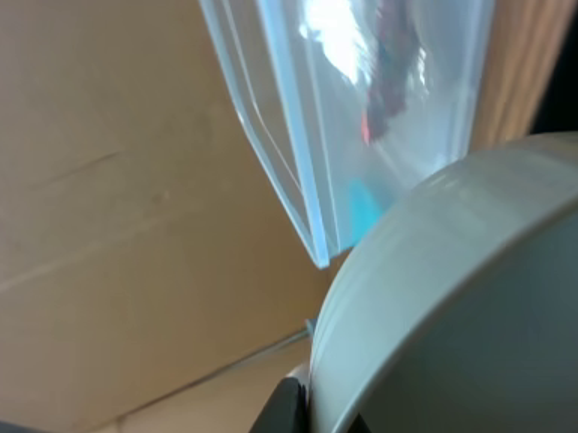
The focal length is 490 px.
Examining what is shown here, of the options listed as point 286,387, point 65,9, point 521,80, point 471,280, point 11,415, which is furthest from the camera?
point 11,415

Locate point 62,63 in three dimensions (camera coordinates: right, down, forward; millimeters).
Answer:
(-245, -166, 541)

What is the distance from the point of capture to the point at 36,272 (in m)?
0.761

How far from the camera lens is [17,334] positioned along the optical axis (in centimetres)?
85.3

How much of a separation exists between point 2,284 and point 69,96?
13.89 inches

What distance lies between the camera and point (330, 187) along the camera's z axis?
27.0 cm

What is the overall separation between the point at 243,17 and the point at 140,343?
82.0 centimetres

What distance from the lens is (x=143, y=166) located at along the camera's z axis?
2.248 ft

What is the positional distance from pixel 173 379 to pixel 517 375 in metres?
1.184

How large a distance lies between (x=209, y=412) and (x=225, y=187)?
66.0 cm

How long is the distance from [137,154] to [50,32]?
192mm

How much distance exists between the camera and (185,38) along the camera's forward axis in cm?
56.9

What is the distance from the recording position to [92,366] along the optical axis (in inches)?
40.02

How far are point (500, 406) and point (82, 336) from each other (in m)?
0.930

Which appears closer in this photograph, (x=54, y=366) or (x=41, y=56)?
(x=41, y=56)

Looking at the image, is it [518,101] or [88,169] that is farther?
[88,169]

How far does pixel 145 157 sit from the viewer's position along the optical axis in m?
0.675

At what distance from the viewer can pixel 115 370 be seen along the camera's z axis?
1059 millimetres

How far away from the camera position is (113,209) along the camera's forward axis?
725mm

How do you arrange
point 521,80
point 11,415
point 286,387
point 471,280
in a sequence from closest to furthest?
point 471,280
point 286,387
point 521,80
point 11,415

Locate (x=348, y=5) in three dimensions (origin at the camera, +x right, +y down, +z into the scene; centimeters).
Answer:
(3.8, -13.3, 30.6)

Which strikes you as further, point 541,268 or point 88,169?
point 88,169

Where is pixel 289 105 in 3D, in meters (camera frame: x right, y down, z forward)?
(0.001, -0.048, 0.215)
